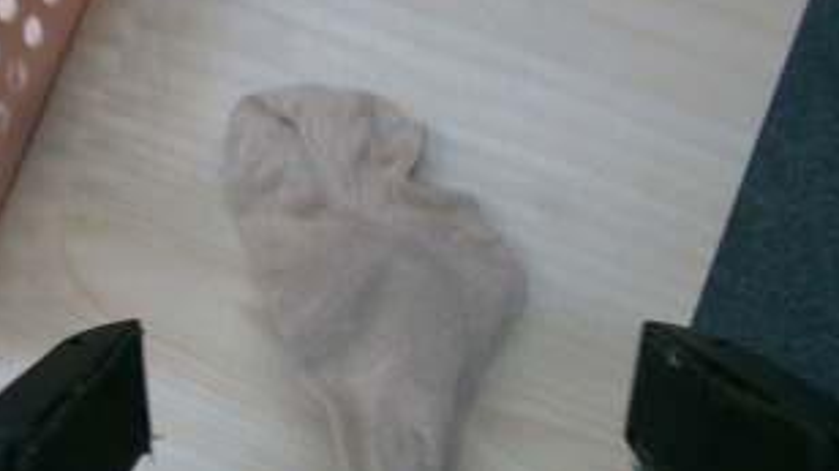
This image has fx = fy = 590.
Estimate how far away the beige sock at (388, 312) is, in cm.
20.1
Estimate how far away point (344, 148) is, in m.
0.207
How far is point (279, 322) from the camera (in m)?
0.204
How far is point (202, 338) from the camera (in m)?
0.206
